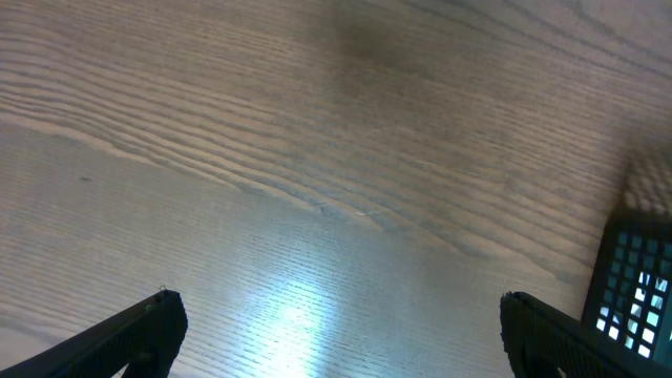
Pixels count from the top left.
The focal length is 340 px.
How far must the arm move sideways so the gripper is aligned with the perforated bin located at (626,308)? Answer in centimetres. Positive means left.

-23.5

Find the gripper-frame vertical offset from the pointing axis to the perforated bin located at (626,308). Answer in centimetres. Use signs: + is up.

-13.6

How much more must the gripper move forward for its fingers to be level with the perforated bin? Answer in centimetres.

13.4

